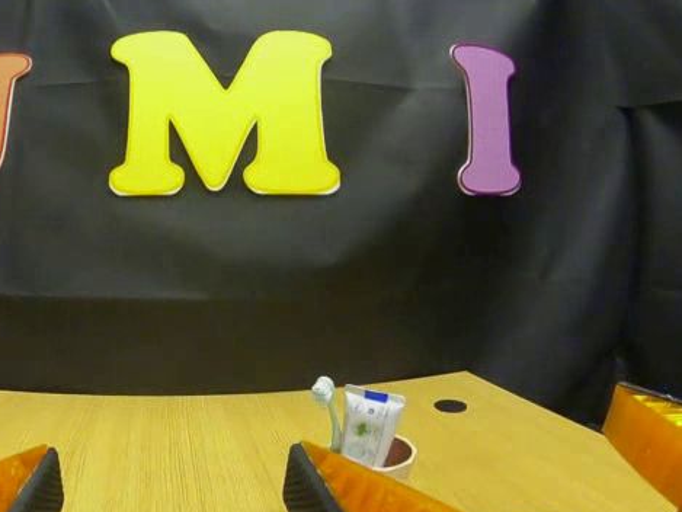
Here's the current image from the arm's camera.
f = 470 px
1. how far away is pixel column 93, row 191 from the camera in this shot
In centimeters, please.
52.1 centimeters
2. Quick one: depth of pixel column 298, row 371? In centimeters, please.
63.8 centimeters
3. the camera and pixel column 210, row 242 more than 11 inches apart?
Yes
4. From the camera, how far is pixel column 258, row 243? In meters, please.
0.598 meters
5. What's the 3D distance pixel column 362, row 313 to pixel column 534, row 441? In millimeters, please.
319 millimeters
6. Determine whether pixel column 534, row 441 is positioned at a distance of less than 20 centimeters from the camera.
No
